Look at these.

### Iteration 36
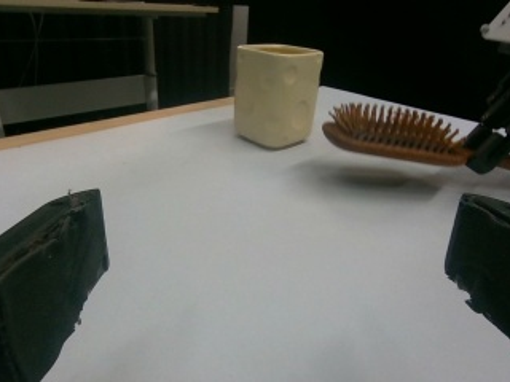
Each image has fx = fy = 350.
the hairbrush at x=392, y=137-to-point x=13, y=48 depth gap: 1.166m
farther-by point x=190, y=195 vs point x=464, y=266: 0.220m
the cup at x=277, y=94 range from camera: 0.380m

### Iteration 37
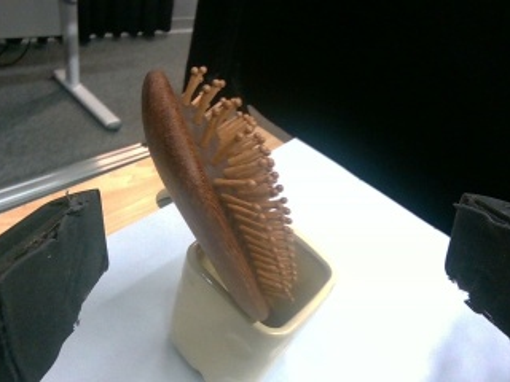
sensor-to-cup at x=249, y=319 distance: 0.190m

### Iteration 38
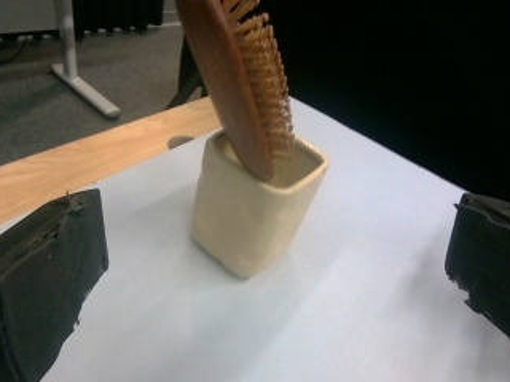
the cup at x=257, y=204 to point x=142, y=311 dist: 0.122m
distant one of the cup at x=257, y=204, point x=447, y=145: point x=447, y=145

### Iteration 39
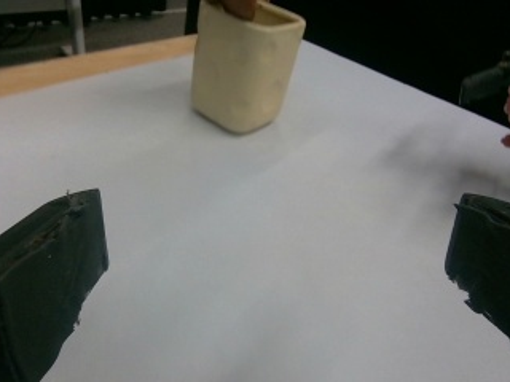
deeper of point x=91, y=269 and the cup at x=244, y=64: the cup at x=244, y=64
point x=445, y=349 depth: 0.222m
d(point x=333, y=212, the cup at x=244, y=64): 0.152m

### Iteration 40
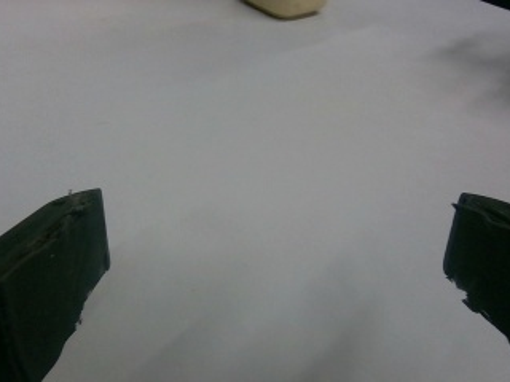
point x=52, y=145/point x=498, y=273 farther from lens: point x=52, y=145
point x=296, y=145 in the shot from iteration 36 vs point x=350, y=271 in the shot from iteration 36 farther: point x=296, y=145 in the shot from iteration 36
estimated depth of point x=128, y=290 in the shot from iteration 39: 0.200m
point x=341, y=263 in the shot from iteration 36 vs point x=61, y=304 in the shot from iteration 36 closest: point x=61, y=304 in the shot from iteration 36
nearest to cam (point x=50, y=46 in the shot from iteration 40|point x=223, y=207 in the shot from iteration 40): point x=223, y=207 in the shot from iteration 40
